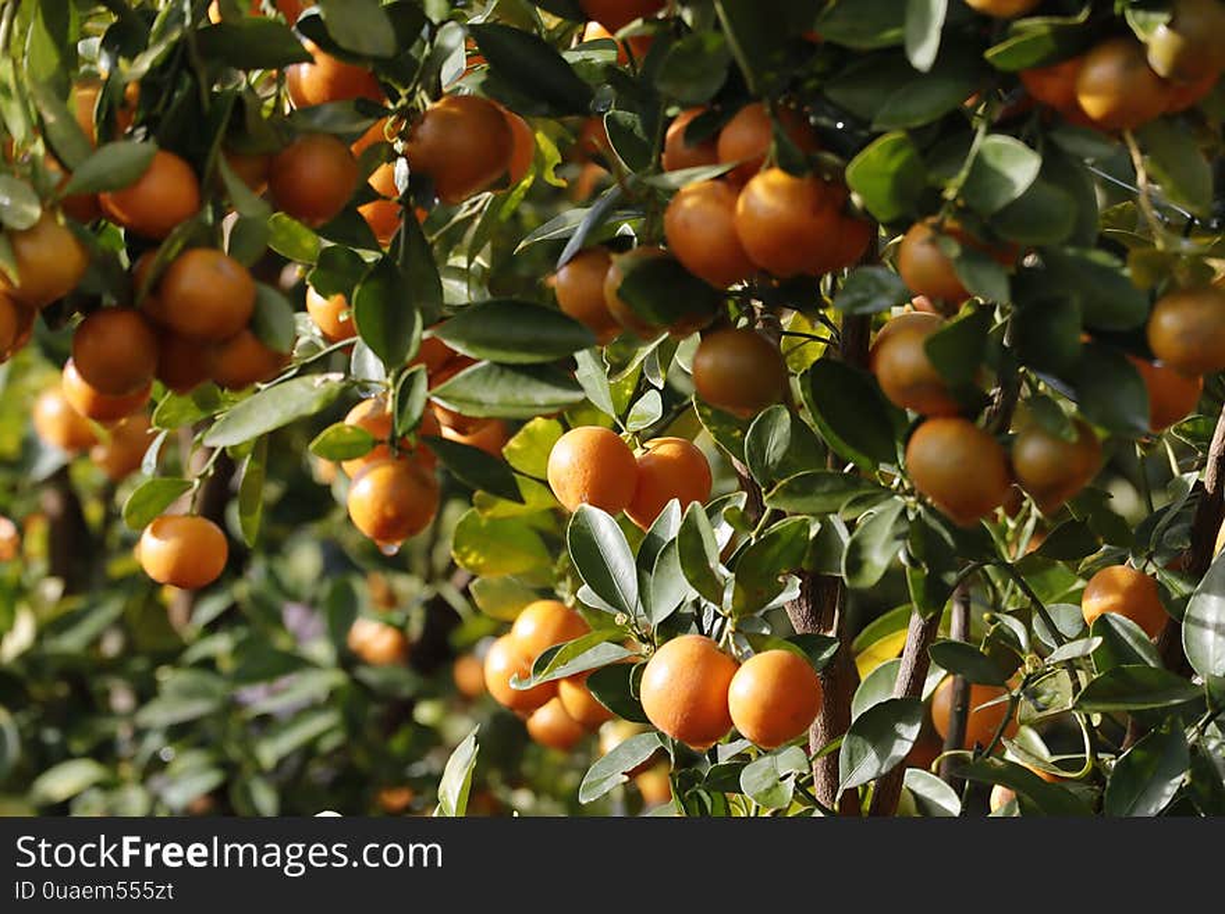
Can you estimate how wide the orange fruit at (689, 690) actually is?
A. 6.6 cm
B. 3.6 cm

B

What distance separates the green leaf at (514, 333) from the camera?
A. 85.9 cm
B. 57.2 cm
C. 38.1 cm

A

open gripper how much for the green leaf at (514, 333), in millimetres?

23 mm.

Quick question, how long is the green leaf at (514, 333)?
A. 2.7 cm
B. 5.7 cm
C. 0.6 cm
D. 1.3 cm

B

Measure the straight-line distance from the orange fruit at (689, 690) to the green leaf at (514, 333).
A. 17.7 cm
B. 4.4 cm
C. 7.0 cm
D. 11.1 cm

A

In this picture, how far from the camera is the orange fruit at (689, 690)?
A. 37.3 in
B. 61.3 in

A

